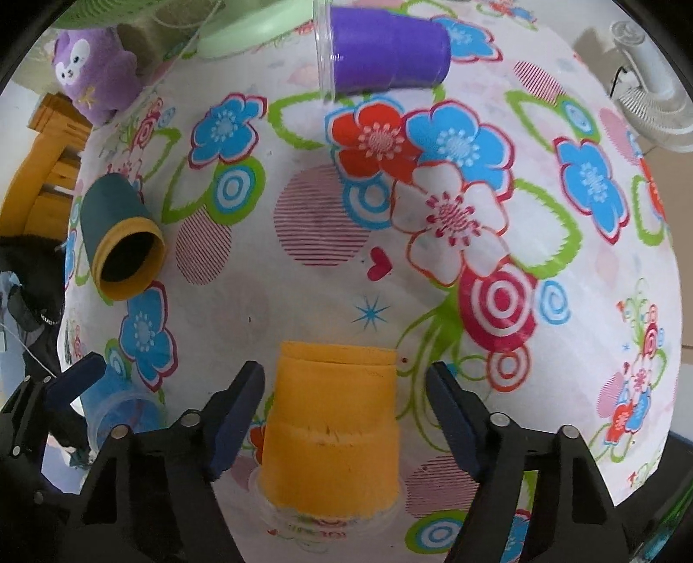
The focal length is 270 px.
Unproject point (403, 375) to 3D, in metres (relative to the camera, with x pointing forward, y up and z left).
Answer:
(0.140, -0.043, -0.032)

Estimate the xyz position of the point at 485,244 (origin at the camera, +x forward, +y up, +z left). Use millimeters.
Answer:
(133, 29, -79)

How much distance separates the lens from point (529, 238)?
0.13m

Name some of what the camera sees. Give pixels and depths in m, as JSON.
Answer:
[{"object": "orange cup", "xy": [331, 428], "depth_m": 0.096}, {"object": "flowered tablecloth", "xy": [328, 277], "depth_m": 0.149}]

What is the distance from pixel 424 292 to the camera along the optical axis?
139 mm

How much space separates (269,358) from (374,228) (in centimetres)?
9.8

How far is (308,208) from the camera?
0.15m

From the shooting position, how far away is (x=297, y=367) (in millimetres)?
104

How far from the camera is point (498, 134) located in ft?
0.43

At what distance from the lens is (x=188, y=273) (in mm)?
168

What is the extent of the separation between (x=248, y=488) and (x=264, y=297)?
0.15m

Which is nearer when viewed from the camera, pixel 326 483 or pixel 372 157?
pixel 326 483

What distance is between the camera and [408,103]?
143mm

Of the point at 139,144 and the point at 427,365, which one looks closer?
the point at 427,365

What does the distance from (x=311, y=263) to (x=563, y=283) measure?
0.512 feet

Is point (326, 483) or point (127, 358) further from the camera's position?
point (127, 358)

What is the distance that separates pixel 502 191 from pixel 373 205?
3.19 inches

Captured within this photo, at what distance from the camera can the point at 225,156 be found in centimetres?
16.6
